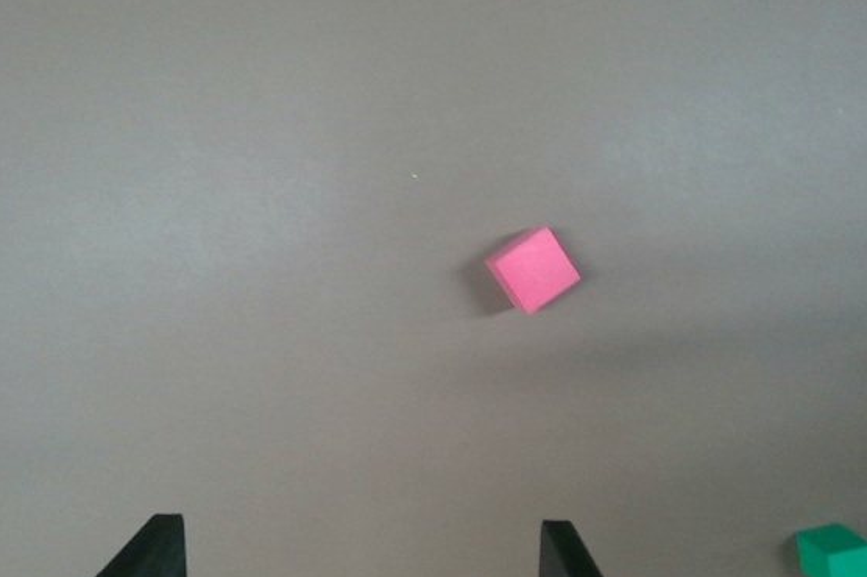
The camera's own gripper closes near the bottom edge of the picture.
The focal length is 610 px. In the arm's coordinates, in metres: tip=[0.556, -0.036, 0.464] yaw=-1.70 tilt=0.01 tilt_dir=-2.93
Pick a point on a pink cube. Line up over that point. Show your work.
Pink cube: at (532, 269)
Where the gripper would land: (389, 340)
Offset right in the image ≈ 0.136 m
Offset up in the image ≈ 0.073 m
Image right, in the arm's axes = (cos(yaw), sin(yaw)) = (cos(-1.70), sin(-1.70)) = (-0.129, -0.992)
Image up, in the arm's axes = (-sin(yaw), cos(yaw)) = (0.992, -0.129)
Move = offset right × image right + offset up × image up = 0.136 × (-0.129, -0.992) + 0.073 × (0.992, -0.129) = (0.055, -0.144) m
New position = tip + move = (0.556, -0.036) + (0.055, -0.144) = (0.611, -0.180) m
Distance to move = √(0.055² + (-0.144)²) = 0.154 m
Lined up to begin with (within 0.02 m)? 0.154 ≥ 0.02, so no
